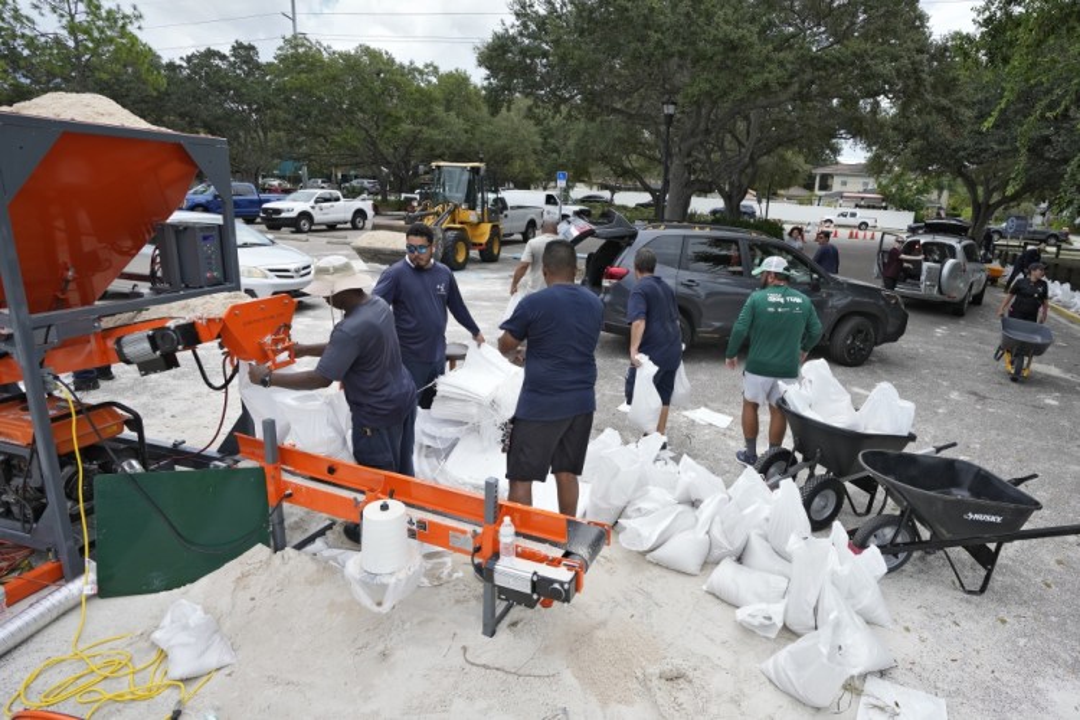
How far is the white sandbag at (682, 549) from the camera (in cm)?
372.9
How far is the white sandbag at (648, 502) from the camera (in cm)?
411.3
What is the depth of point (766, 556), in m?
3.629
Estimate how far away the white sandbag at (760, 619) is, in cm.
323.6
